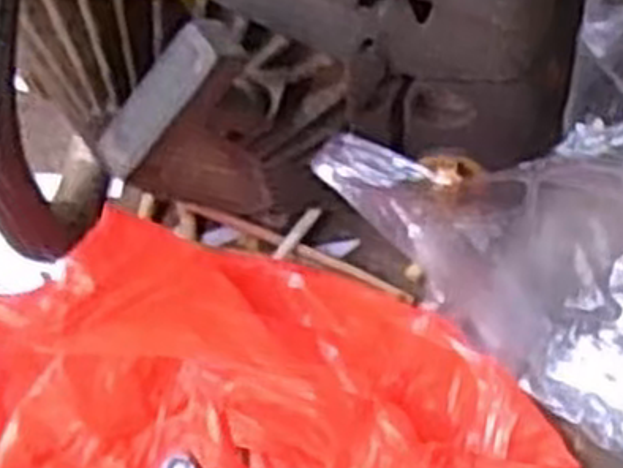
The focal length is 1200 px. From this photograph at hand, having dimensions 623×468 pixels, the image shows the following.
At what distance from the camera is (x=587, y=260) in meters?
0.561

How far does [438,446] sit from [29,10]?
0.809 feet

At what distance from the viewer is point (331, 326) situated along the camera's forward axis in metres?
0.555

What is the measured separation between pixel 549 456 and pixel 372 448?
0.082 m

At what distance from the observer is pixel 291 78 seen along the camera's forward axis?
49.6 cm

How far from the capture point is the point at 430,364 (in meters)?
0.545

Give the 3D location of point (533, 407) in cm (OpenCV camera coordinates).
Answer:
(10.0, 7.8, 53.2)

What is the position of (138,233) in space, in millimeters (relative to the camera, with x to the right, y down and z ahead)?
(-74, 0, 536)

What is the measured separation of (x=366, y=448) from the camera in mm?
517

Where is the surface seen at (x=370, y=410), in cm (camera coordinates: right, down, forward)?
(2.5, 7.5, 51.1)

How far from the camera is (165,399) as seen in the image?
0.568 meters

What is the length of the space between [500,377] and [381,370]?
5.4cm

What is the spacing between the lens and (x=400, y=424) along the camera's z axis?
1.677ft

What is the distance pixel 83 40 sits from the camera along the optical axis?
19.80 inches

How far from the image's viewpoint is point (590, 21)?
1.598 ft
